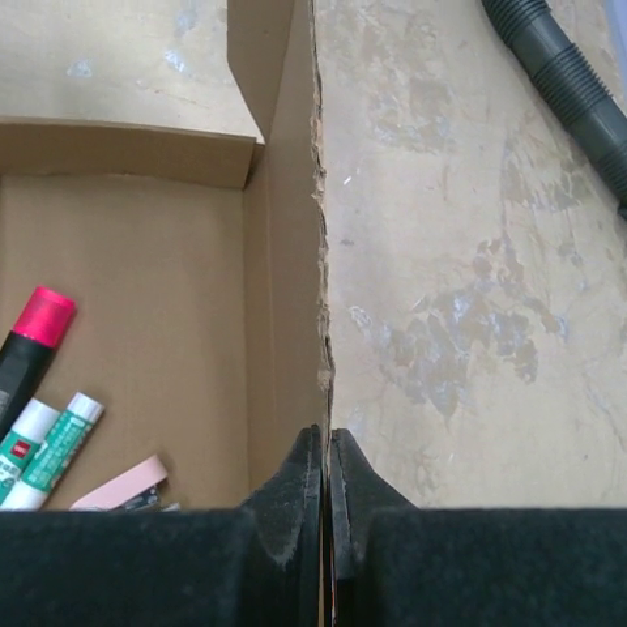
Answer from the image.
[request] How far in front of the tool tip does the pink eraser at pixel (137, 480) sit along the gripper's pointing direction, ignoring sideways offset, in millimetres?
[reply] 85
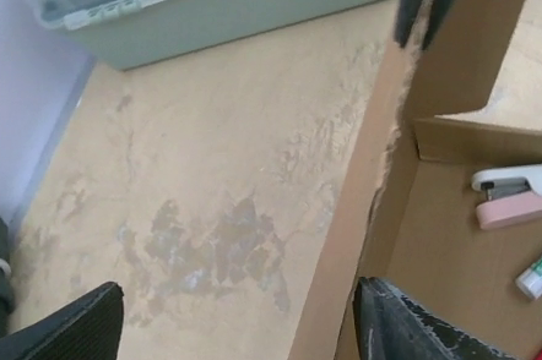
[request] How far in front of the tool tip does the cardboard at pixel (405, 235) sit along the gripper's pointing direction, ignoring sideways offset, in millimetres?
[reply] 184
